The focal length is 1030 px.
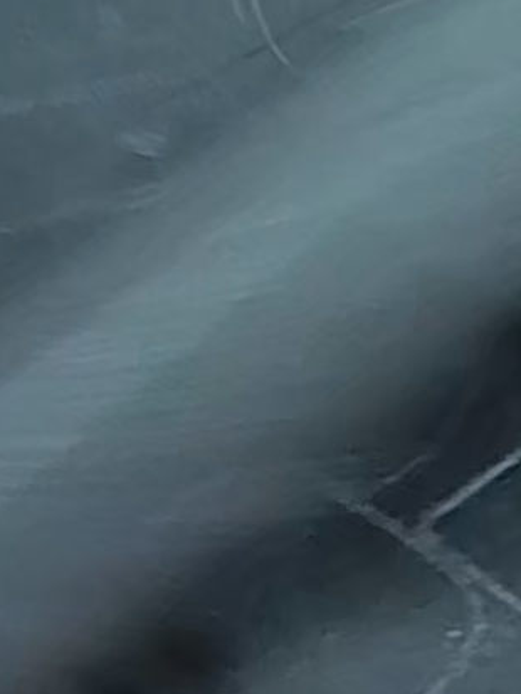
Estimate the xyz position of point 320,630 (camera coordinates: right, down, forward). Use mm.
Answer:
(18, 84, 313)

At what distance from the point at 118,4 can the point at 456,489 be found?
262 millimetres

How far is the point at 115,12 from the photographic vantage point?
454 mm

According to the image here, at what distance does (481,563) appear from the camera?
33.1cm

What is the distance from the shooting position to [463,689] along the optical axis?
0.311m

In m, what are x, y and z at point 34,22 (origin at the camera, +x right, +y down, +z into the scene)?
(-0.101, -0.144, 0.450)

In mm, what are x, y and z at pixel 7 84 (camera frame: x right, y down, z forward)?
(-108, -112, 432)

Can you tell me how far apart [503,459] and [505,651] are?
0.227 ft

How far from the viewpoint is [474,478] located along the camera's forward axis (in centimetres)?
35.3

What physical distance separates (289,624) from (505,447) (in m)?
0.104

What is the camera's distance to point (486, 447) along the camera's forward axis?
0.362 meters

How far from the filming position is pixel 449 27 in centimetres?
18.8

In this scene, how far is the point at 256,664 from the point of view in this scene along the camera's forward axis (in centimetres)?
30.5

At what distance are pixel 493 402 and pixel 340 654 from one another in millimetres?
117

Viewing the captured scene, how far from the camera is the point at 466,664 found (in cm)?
31.3

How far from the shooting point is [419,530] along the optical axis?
33.6 cm
